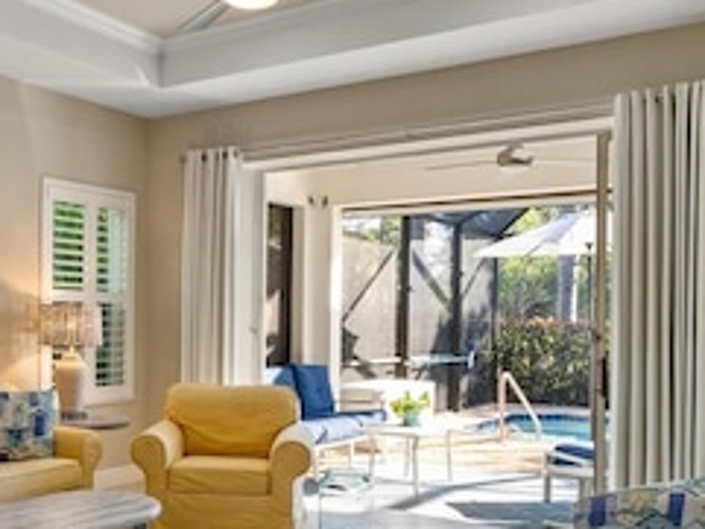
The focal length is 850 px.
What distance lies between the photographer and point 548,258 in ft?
34.1

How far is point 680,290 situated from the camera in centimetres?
472

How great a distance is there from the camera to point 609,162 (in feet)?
16.7

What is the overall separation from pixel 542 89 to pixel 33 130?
3.17 meters

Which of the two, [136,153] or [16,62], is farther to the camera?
[136,153]

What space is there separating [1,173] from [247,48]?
5.74 ft

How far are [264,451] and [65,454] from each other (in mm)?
1186

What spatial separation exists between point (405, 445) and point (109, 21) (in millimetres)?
4992

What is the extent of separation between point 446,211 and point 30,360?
545 centimetres

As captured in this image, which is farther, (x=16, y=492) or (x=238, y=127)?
(x=238, y=127)

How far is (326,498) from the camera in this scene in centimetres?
621

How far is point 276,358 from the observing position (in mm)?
8717

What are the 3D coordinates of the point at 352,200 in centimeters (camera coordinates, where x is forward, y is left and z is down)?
(892, 7, -64)

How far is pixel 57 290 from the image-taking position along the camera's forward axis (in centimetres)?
561

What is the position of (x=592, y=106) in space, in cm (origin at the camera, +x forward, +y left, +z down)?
(505, -125, -84)

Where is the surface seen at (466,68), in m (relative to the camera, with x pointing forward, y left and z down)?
(5.44, -0.63, -1.16)

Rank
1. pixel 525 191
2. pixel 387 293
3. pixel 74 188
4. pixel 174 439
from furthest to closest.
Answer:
pixel 387 293 → pixel 525 191 → pixel 74 188 → pixel 174 439

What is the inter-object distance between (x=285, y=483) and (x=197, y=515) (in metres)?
0.53

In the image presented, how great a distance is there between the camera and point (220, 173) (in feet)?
20.1

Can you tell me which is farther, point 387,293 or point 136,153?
point 387,293

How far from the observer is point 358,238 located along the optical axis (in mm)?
9878

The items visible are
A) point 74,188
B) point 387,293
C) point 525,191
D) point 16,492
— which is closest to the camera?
point 16,492

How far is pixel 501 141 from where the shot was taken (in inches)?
213
